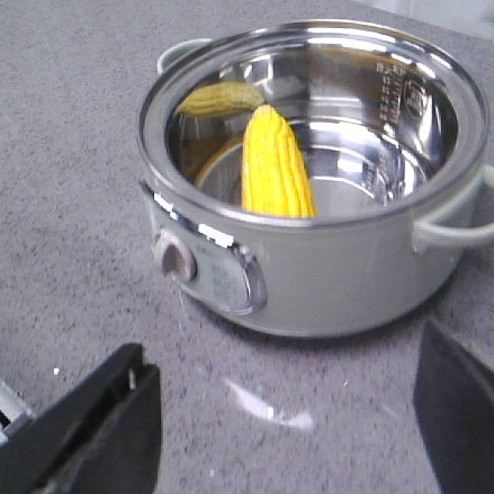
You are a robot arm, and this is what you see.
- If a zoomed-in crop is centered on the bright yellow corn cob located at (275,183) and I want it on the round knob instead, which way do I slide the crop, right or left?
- Left
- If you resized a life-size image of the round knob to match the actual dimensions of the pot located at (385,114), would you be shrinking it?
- No
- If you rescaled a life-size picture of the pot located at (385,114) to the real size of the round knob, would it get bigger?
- No
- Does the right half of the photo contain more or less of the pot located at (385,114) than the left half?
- More
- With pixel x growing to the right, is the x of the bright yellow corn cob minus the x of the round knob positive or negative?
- Positive
